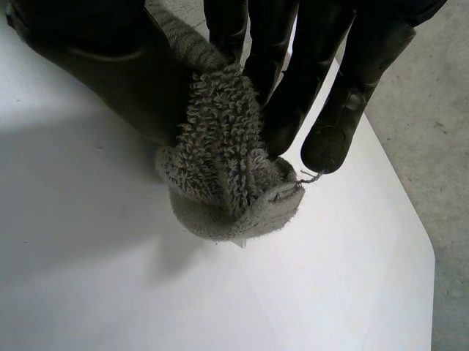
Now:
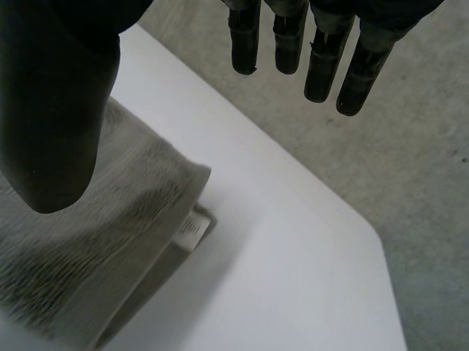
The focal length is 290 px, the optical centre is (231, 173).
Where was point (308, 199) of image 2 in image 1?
[385, 189]
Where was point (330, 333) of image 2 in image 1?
[377, 303]
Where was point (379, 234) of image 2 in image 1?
[434, 253]
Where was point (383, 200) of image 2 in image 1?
[456, 223]
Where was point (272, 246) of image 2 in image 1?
[351, 211]
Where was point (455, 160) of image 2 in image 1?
out of view
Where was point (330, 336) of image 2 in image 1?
[377, 305]
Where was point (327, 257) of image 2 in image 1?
[389, 245]
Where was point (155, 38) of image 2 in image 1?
out of view
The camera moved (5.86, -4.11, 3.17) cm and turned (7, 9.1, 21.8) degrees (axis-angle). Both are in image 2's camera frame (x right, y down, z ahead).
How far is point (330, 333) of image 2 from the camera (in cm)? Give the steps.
In image 1: (377, 303)
Lens distortion: small
Without the rotation = (377, 303) rotated by (-7, -9.1, -21.8) degrees = (372, 280)
Disparity in y = 280 - 333 = -53 px
Pixels from centre = 280 - 173 = 107 px
Depth = (focal length * move down - pixels from centre * move ahead) / disparity = (290 * (-4.11) - 107 * 3.17) / (-53) = (-1191.9 - 339.19) / (-53) = -1531.09 / (-53) = 28.9 cm
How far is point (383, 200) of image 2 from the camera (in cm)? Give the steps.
In image 1: (456, 223)
Lens distortion: small
Without the rotation = (456, 223) rotated by (-7, -9.1, -21.8) degrees = (401, 180)
Disparity in y = 180 - 200 = -20 px
Pixels from centre = 180 - 173 = 7 px
Depth = (focal length * move down - pixels from centre * move ahead) / disparity = (290 * (-4.11) - 7 * 3.17) / (-20) = (-1191.9 - 22.19) / (-20) = -1214.09 / (-20) = 60.7 cm
